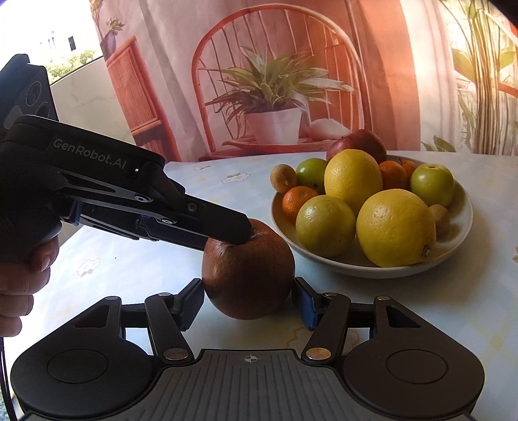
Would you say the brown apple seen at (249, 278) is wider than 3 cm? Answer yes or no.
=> yes
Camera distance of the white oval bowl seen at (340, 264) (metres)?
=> approximately 0.142 m
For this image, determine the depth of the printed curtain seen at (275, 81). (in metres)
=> approximately 0.444 m
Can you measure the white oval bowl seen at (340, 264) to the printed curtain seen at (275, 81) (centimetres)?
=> approximately 44.7 cm
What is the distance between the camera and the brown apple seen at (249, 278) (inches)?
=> approximately 4.6 in
